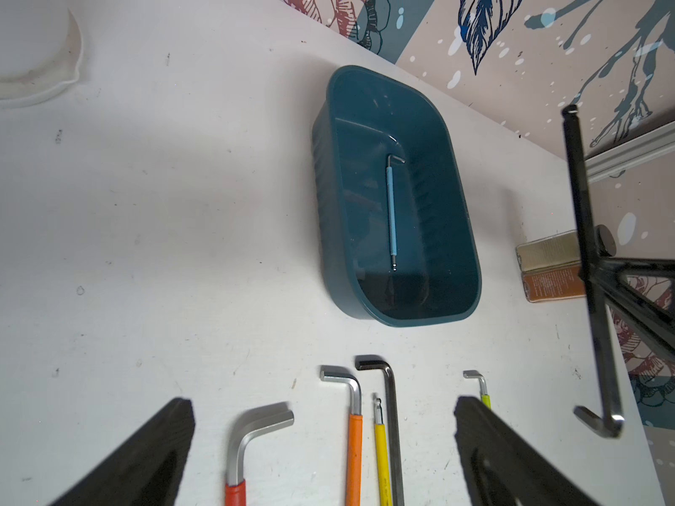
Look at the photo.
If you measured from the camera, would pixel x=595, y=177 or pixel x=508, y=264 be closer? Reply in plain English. It's pixel x=508, y=264.
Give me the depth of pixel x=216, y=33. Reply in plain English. About 292 mm.
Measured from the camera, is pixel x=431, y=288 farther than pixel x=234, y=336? yes
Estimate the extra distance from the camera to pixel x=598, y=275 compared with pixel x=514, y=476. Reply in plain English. Roughly 116 mm.
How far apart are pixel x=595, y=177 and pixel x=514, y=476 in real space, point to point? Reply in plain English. Somewhere around 871 mm.
